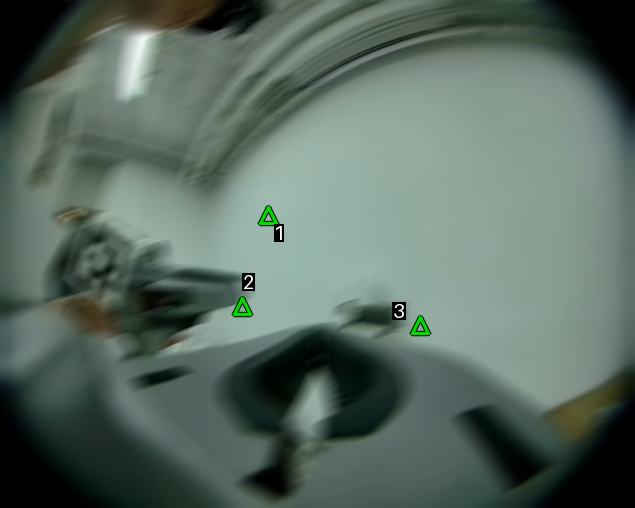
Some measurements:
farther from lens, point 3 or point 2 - point 2
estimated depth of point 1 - 91.2 cm
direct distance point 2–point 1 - 69.1 cm
